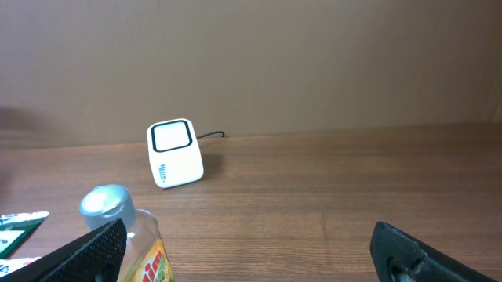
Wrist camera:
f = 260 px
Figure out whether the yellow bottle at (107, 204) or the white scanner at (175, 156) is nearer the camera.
The yellow bottle, by the look of it.

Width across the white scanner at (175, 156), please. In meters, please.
It measures about 0.087 meters.

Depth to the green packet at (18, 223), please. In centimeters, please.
It's about 40.2 centimeters away.

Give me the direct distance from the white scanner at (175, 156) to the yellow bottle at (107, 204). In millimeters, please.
Roughly 285 millimeters in a straight line.

